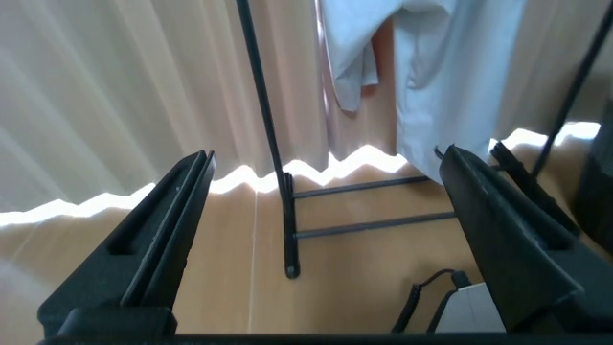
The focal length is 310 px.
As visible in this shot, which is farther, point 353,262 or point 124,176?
point 124,176

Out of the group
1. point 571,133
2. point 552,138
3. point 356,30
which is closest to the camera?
point 356,30

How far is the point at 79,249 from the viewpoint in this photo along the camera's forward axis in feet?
3.579

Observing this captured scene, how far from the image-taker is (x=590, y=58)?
27.80 inches

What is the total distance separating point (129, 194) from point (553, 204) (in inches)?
55.97

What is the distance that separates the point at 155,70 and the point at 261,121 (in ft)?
1.104

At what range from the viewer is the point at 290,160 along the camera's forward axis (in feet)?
3.807

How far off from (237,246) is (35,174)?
0.802 meters

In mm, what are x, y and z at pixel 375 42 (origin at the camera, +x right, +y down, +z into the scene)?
(212, -356, 856)

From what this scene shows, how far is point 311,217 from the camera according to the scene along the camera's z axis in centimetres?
100.9

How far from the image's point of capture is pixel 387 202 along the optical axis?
3.303ft

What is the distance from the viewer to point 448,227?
2.984 feet

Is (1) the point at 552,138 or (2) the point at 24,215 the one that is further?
(2) the point at 24,215

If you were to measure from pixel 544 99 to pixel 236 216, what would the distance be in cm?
109.4

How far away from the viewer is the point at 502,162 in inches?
41.77

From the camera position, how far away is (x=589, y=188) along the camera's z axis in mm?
804

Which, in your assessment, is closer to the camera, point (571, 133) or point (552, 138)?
point (552, 138)

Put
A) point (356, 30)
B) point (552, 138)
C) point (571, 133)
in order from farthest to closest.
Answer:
1. point (571, 133)
2. point (552, 138)
3. point (356, 30)

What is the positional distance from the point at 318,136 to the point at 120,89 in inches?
24.36

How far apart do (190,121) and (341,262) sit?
633 millimetres

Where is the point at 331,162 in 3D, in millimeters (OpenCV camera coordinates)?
(119, -36, 1142)

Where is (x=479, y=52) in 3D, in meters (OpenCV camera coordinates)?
(0.296, -0.196, 0.505)

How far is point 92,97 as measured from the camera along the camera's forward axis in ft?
3.084
